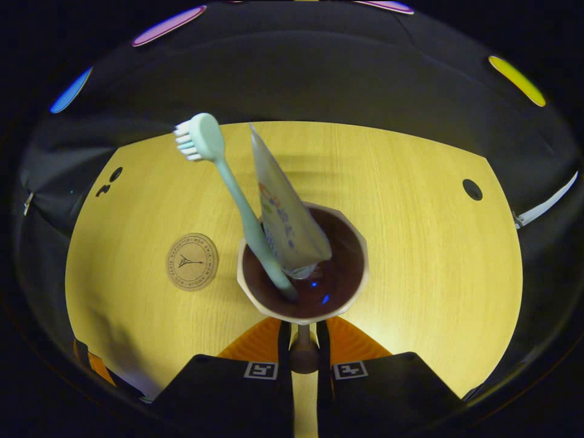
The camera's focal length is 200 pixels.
(1) What distance is the surface at (x=326, y=227) from the camera at, in cm?
Solution: approximately 12.2 centimeters
(2) I'm checking: the surface at (x=306, y=131) further than 10 centimeters from the camera? Answer yes or no.
Solution: yes
(3) Roughly how far is the surface at (x=326, y=227) from the surface at (x=218, y=325) in the actual scene, in cm?
Solution: approximately 20.4 centimeters
(4) Which one is closer up, the surface at (x=317, y=274) or the surface at (x=432, y=320)?
Solution: the surface at (x=317, y=274)
(5) Quick one: depth of the surface at (x=142, y=171), in cm?
Solution: approximately 35.7 centimeters
(6) Given the surface at (x=218, y=325) and the surface at (x=262, y=250), return the one farther from the camera.
Solution: the surface at (x=218, y=325)
(7) What's the 3D distance the surface at (x=317, y=274) to the surface at (x=306, y=131), in cm?
Solution: approximately 32.0 centimeters
